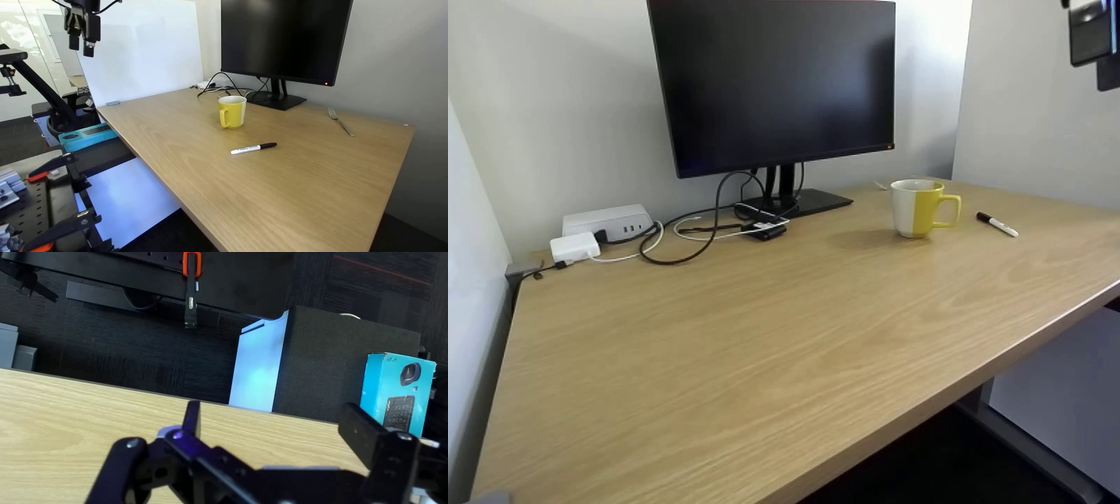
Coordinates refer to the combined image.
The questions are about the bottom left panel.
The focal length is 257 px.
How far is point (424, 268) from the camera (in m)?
1.469
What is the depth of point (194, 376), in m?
1.218
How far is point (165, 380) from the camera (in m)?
1.194
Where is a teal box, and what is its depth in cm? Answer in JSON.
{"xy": [400, 389], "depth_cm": 73.2}
